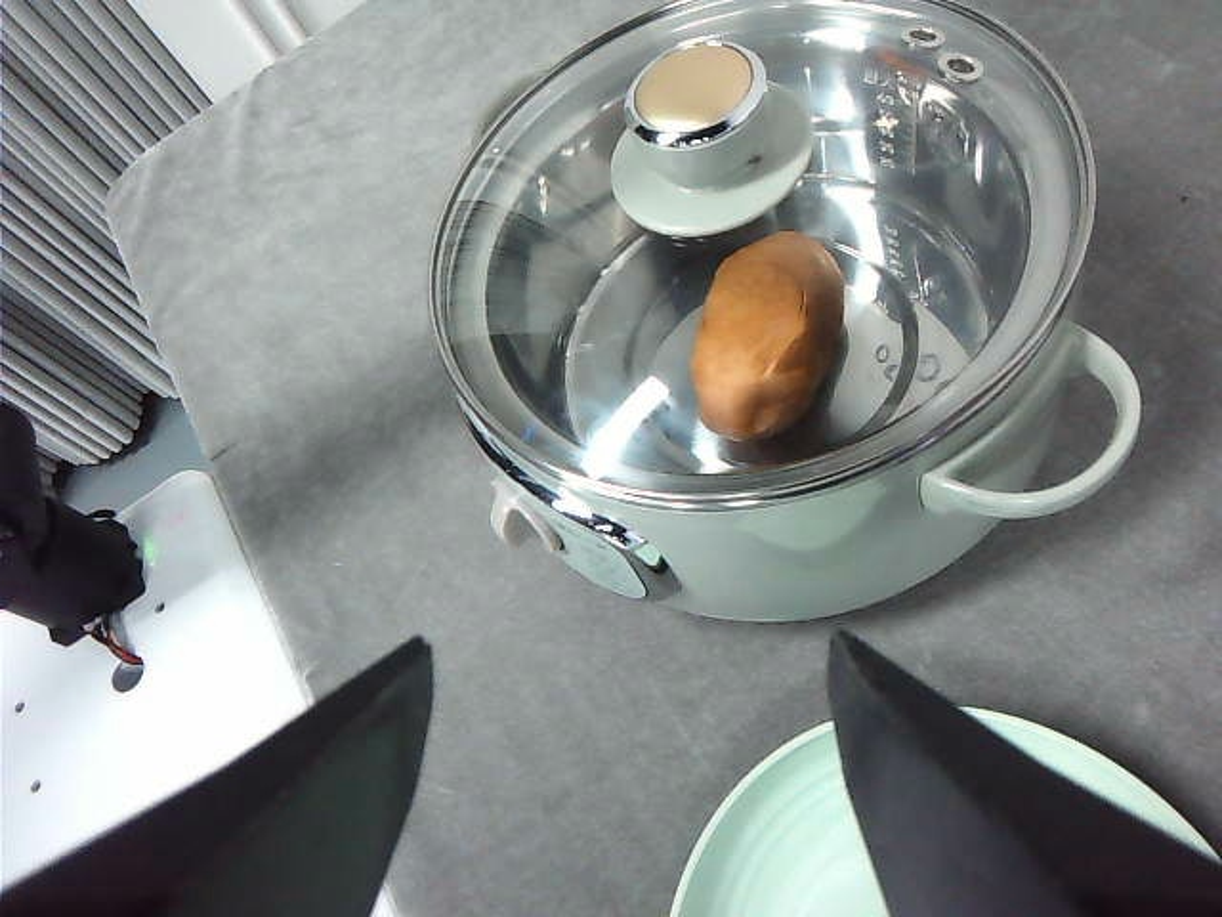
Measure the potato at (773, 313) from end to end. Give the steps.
Real size ≈ 8.9 cm
Edge pixels: (742, 439), (794, 232)
Apparent size = √((794 - 742)² + (439 - 232)²) = 213 px
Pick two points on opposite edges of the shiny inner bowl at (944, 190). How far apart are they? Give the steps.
Real size ≈ 23.9 cm
Edge pixels: (437, 256), (1084, 243)
Apparent size = √((1084 - 437)² + (256 - 243)²) = 647 px
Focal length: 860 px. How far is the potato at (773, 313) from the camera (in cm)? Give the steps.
Depth = focal length × real size / apparent size = 860 × 8.9 / 213 = 35.9 cm
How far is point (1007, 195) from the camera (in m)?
0.316
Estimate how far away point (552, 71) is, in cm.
38.5
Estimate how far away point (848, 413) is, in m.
0.385
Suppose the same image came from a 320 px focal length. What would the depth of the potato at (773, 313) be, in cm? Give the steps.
Depth = focal length × real size / apparent size = 320 × 8.9 / 213 = 13.4 cm
